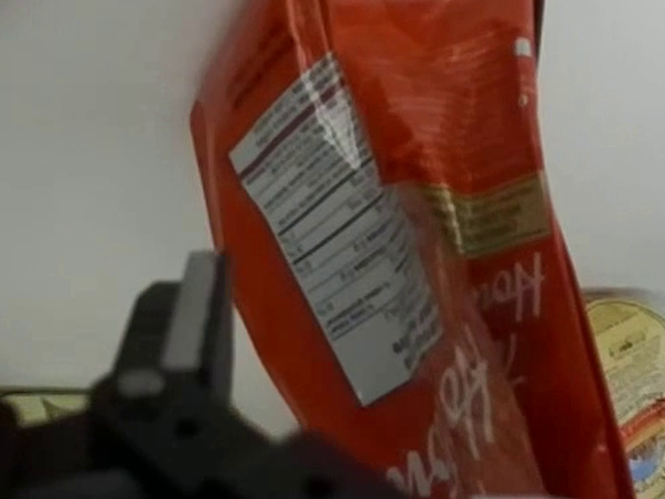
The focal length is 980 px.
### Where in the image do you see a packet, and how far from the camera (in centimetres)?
(437, 61), 21.9 centimetres

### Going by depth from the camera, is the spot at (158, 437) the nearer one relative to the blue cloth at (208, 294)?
not in view

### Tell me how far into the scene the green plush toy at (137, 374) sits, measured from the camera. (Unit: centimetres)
no green plush toy visible

